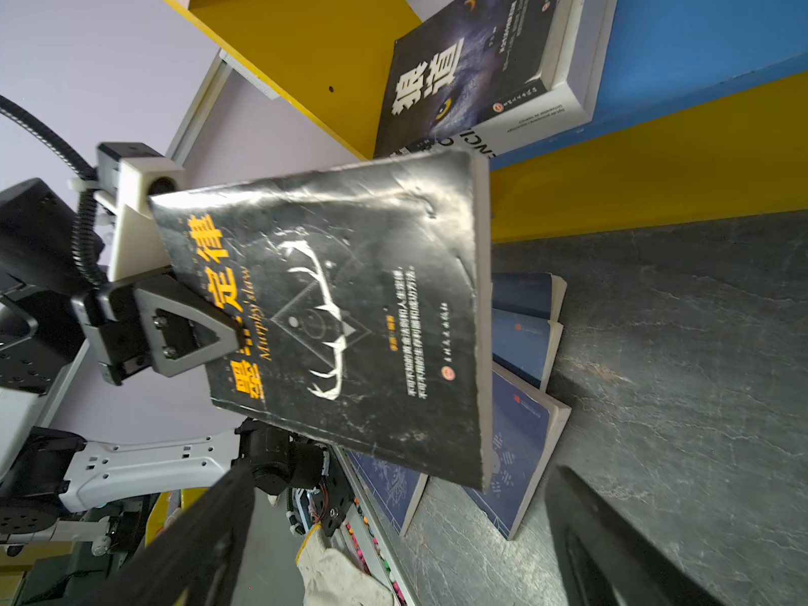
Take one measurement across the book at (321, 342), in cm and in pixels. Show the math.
Physical size ~ 14.7 cm
Opposite edges: (319, 171), (323, 440)
Size in the image = sqrt((323 - 319)**2 + (440 - 171)**2) = 269 px
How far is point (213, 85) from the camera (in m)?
0.596
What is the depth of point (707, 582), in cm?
22.4
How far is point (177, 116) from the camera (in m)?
0.598
